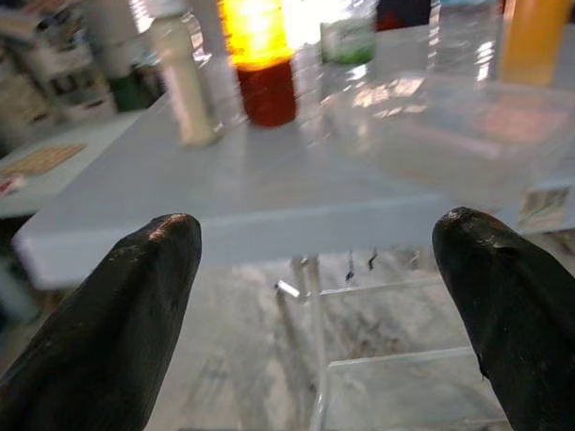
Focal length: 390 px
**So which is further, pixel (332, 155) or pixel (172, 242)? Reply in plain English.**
Of pixel (332, 155) and pixel (172, 242), the more remote from the camera is pixel (332, 155).

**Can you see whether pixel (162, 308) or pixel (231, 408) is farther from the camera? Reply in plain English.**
Given pixel (162, 308) and pixel (231, 408), the farther one from the lens is pixel (231, 408).

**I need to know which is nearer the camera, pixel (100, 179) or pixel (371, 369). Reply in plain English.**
Of pixel (100, 179) and pixel (371, 369), the camera is closer to pixel (100, 179).

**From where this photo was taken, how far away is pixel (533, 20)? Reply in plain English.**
Measured from the camera, pixel (533, 20) is 391 mm away.

